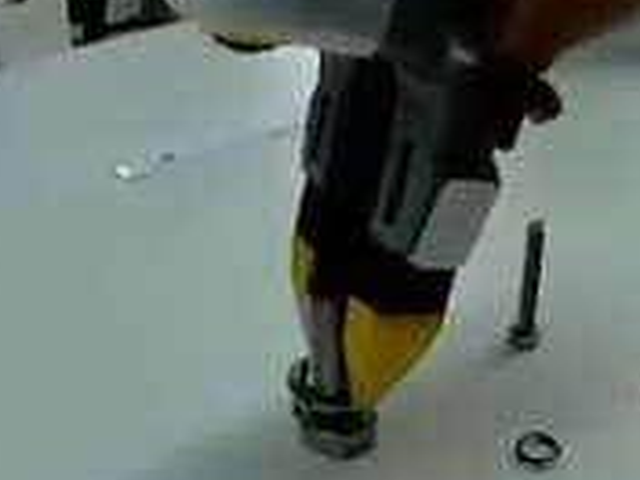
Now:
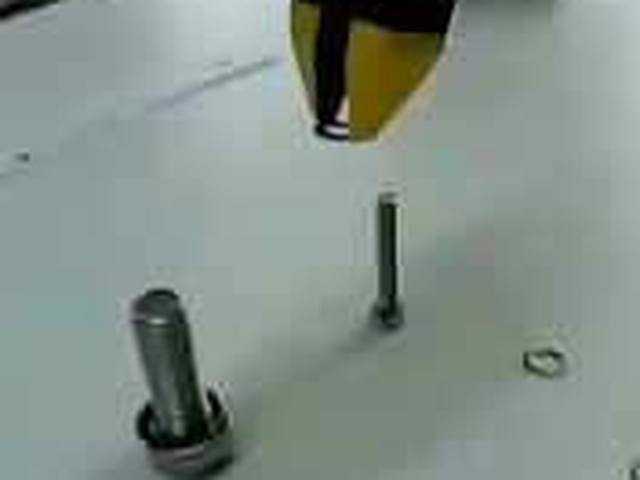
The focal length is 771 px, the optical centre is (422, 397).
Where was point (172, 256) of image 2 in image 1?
hidden
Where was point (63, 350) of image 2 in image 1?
[209, 335]
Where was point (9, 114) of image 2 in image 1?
[148, 118]
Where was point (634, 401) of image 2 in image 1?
out of view
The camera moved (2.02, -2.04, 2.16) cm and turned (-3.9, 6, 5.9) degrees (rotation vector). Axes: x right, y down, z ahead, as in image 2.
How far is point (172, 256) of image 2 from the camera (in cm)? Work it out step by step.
In image 1: hidden, so can't triangulate
Depth ≈ 38.5 cm
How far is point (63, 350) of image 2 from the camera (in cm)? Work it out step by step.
In image 1: (209, 335)
Lens distortion: too large to triangulate
Depth ≈ 32.4 cm
